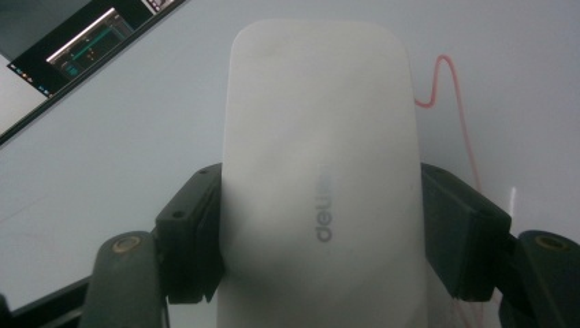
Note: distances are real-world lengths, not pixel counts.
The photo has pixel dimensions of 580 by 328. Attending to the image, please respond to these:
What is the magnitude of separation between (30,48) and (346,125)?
1580 millimetres

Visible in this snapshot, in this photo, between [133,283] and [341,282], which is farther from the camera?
[341,282]

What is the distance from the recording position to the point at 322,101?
0.093 meters

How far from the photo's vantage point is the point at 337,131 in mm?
91

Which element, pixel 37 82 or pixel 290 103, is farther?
pixel 37 82

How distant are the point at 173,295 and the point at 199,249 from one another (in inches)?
0.55

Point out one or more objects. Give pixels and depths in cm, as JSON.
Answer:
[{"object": "white eraser", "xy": [322, 178], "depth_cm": 8.8}]

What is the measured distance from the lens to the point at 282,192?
8.7cm

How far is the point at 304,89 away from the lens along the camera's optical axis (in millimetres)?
93

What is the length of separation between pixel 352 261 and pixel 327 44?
0.224 ft

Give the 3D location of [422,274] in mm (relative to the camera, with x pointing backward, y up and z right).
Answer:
(-86, -32, 38)

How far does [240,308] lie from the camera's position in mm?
84

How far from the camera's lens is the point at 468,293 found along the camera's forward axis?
0.073 metres

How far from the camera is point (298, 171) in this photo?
0.290ft

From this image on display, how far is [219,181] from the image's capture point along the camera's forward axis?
0.089 metres

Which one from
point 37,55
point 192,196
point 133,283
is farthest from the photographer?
point 37,55

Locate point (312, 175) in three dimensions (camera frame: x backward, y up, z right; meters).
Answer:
(-0.088, -0.003, 0.007)
